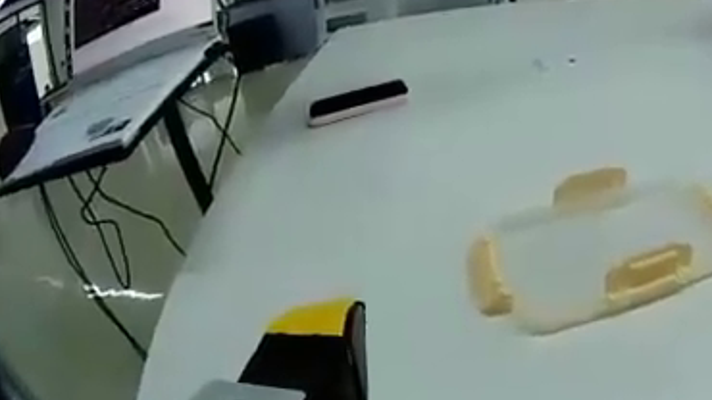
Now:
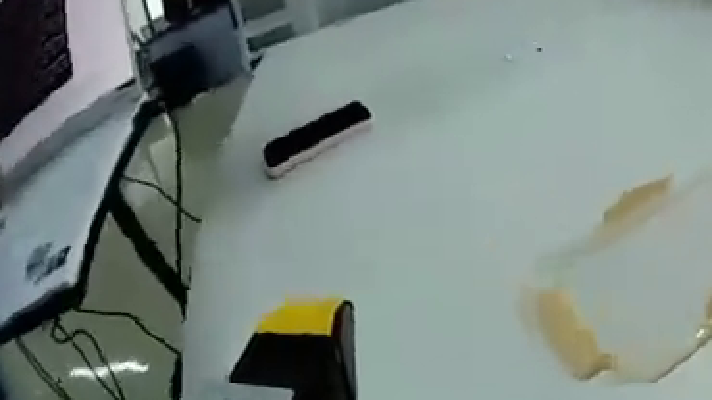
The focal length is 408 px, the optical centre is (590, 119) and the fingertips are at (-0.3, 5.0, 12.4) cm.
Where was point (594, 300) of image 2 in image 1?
[521, 258]
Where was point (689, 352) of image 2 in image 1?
[586, 320]
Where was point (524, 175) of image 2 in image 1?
[514, 158]
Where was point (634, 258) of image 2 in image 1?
[571, 234]
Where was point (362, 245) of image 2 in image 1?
[363, 192]
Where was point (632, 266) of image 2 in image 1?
[567, 240]
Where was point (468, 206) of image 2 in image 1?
[458, 173]
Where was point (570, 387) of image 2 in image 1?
[473, 320]
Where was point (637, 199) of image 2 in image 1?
[589, 185]
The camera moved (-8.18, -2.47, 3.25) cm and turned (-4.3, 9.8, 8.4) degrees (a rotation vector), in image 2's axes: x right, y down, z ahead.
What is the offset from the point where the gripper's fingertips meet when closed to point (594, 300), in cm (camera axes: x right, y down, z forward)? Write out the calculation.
Same point in image 1: (521, 258)
Lens distortion: small
With the camera's turn undone = (521, 258) rotated by (4.3, -9.8, -8.4) degrees = (469, 243)
Parallax in x = 469 - 594 = -125 px
Pixels from centre = 469 - 590 = -121 px
Depth = (focal length * move right - pixels from centre * move ahead) / parallax = (408 * (-8.18) - (-121) * 3.25) / (-125) = (-3337.44 - (-393.25)) / (-125) = -2944.19 / (-125) = 23.6 cm
Right of the camera: about 0.2 cm
Down from the camera: about 11.2 cm
Offset = (right, down, depth) - fingertips = (0.2, 11.2, 23.6) - (-0.3, 5.0, 12.4) = (0.5, 6.2, 11.2) cm
Would closing now pinch that exact spot? no
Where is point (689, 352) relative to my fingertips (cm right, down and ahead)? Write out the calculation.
Same point in image 1: (586, 320)
Lens distortion: too large to triangulate
Depth: about 20.3 cm
Right of the camera: about 5.7 cm
Down from the camera: about 13.5 cm
Offset = (right, down, depth) - fingertips = (5.7, 13.5, 20.3) - (-0.3, 5.0, 12.4) = (6.0, 8.5, 7.9) cm
Would closing now pinch that exact spot? no
